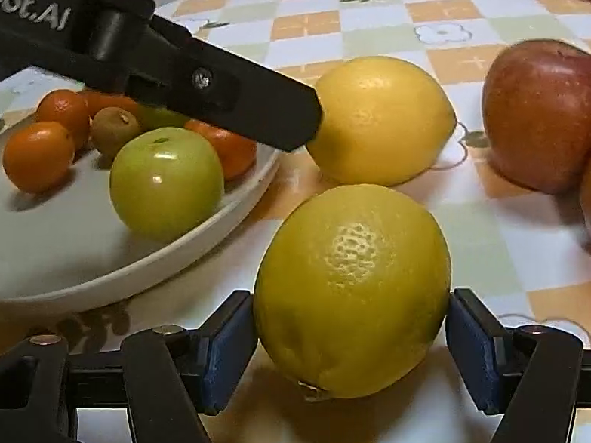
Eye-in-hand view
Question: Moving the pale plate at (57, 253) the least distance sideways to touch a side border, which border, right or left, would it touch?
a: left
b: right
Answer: a: left

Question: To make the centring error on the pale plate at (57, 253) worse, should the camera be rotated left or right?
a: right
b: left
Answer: a: right

